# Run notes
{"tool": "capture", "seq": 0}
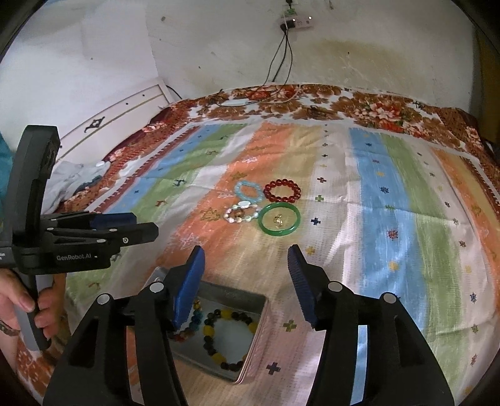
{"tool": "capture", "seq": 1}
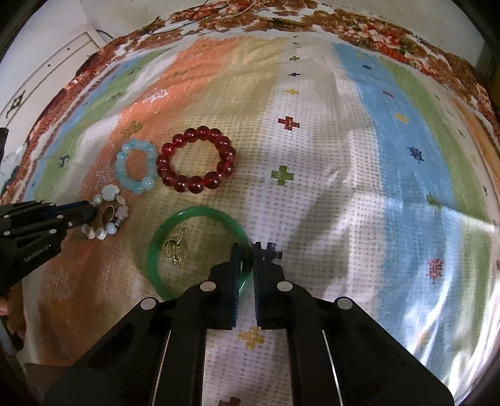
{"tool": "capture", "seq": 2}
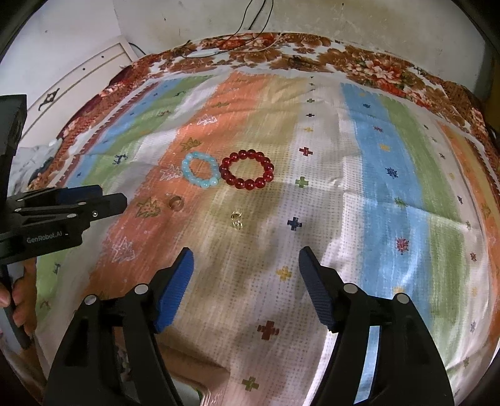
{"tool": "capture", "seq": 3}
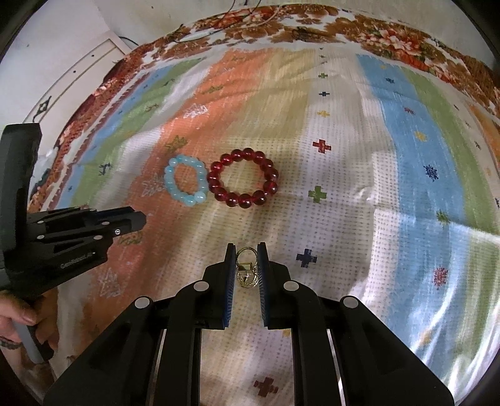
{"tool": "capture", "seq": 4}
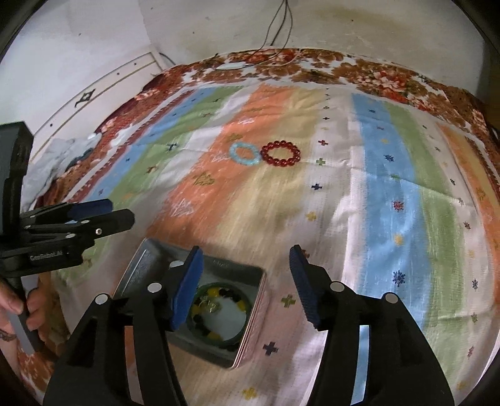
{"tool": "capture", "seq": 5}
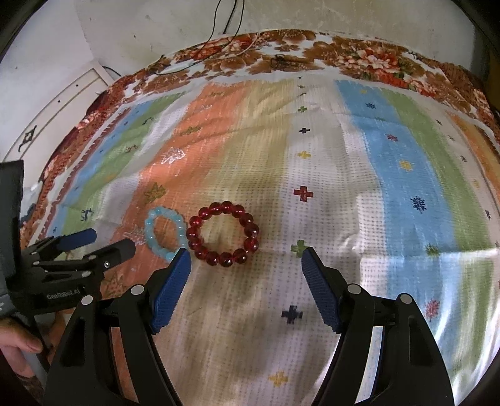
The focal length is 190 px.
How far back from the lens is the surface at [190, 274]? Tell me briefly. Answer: Depth: 165 mm.
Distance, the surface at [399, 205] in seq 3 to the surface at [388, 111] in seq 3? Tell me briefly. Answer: Approximately 147 mm.
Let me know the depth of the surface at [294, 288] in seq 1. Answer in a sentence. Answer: The depth is 76 mm.
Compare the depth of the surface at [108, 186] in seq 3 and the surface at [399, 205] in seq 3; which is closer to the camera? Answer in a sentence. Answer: The surface at [399, 205] in seq 3 is in front.
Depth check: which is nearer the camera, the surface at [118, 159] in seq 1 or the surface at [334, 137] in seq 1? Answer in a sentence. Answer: The nearer one is the surface at [334, 137] in seq 1.
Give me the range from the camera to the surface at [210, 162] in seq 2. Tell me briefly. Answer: 270 mm, roughly.
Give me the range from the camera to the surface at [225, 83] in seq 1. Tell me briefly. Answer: Somewhere near 211 mm.
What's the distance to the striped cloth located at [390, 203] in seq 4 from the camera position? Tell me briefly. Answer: Around 238 mm.
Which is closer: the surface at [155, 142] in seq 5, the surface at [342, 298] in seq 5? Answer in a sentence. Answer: It looks like the surface at [342, 298] in seq 5 is nearer.
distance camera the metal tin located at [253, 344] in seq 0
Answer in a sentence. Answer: It's roughly 126 mm from the lens.
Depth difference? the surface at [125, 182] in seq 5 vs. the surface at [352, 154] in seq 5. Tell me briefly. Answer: 55 mm behind.
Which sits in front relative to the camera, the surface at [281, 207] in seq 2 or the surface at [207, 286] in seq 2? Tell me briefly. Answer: the surface at [207, 286] in seq 2
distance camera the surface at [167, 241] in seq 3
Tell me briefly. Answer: Depth: 176 mm.
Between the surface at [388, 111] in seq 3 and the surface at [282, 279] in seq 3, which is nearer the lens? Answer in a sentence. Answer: The surface at [282, 279] in seq 3 is nearer.
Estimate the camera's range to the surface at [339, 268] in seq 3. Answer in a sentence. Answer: It's roughly 131 mm from the lens.
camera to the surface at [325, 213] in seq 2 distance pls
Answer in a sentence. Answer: I'd say 206 mm.
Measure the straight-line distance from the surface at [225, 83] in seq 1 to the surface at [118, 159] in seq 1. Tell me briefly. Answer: Approximately 159 mm.
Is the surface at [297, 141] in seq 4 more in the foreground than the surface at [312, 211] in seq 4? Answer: no
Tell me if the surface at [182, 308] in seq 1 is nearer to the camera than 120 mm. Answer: yes
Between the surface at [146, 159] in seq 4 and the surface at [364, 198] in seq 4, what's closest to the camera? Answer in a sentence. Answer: The surface at [364, 198] in seq 4 sits closer.
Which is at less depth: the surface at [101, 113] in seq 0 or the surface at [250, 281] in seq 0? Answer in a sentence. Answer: The surface at [250, 281] in seq 0 is closer to the camera.
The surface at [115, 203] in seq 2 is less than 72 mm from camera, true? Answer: no
